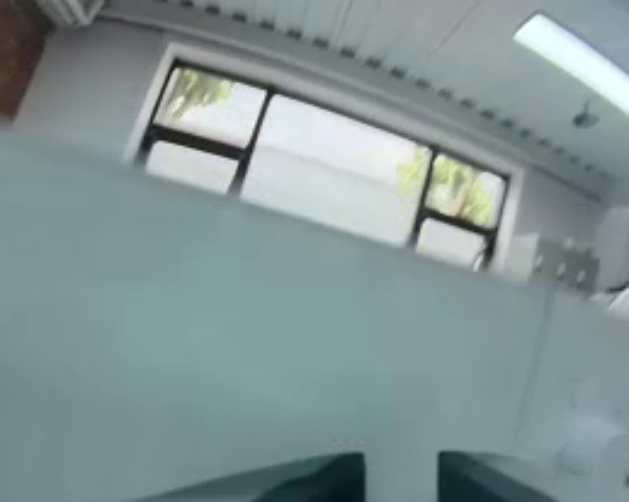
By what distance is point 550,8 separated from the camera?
1.683 metres

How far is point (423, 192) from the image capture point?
3375 millimetres

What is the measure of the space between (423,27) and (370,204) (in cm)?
156.8

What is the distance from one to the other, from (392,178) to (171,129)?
78.77 inches

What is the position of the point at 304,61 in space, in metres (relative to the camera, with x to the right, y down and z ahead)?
(-0.123, -1.568, 2.930)

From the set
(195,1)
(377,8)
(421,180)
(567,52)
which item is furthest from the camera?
(421,180)

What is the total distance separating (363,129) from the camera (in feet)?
11.011

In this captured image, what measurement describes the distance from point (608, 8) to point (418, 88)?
1852mm

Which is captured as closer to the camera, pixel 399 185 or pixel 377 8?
pixel 377 8

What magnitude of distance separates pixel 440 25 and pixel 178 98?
221.2 cm

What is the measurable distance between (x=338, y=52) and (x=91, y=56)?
2053mm

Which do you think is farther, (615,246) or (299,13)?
(615,246)

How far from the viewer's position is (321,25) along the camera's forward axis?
2.679m

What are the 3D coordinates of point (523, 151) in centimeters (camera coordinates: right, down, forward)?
(203.5, -104.2, 321.9)

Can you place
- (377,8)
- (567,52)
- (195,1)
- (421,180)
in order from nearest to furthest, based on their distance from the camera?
1. (567,52)
2. (377,8)
3. (195,1)
4. (421,180)

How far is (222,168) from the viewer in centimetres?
315.8

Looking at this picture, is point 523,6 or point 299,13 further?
point 299,13

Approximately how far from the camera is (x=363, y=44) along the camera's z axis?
2.764 metres

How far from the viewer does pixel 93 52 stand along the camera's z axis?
2774 millimetres

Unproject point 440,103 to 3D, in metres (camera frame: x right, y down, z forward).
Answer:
(1.099, -1.375, 3.095)

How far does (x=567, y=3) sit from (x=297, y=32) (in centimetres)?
203.8

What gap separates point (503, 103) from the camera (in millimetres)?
2867

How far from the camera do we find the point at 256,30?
2.878m
